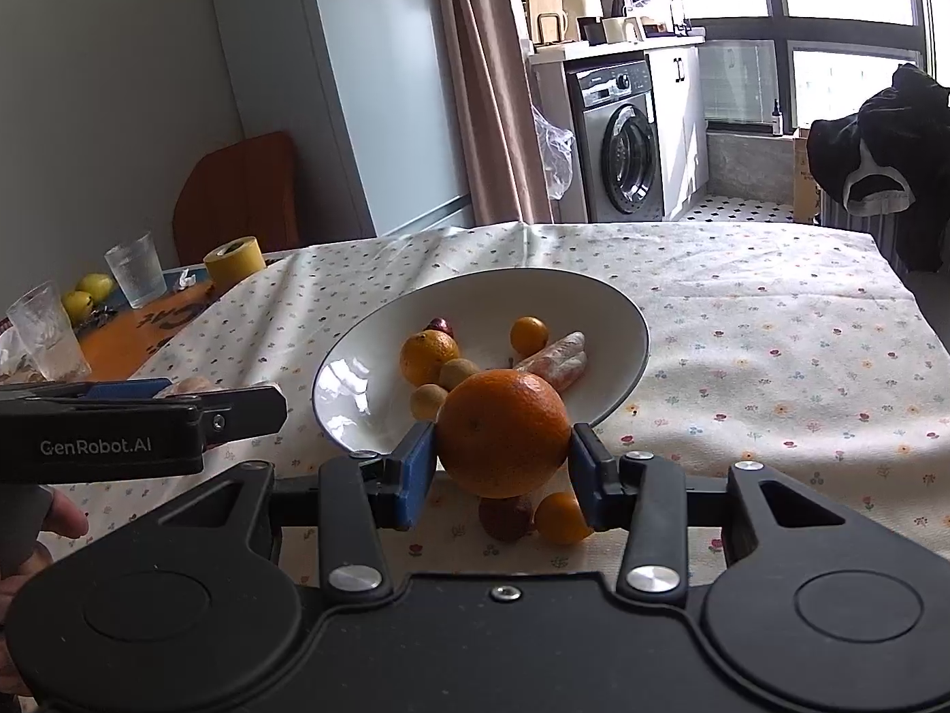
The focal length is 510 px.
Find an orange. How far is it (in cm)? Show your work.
Location: (503, 434)
Opposite edges: (436, 434), (569, 434)
Span in the image = 569 - 436 = 133 px
Real span ~ 3.6 cm
Distance from the camera = focal length * real span / span in the image = 510 * 3.6 / 133 = 13.8 cm
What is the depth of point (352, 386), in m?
0.317
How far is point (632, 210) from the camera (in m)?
1.956
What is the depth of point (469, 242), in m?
0.542
